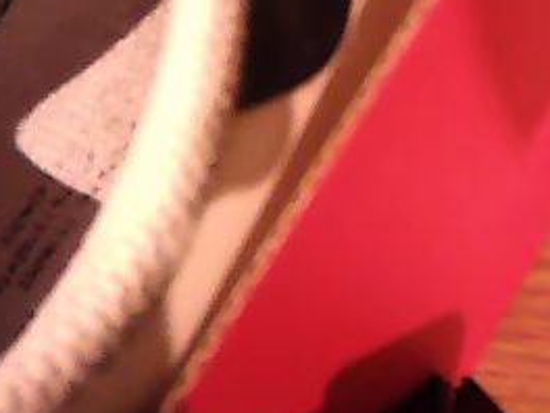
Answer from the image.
The distance from the camera to point x=219, y=142 is 72 mm.
The camera depth at point x=67, y=36 is 184 mm.
As for point x=242, y=44 and point x=534, y=330, the farther away is point x=534, y=330.
The camera is separated from point x=203, y=276 by 74 mm.
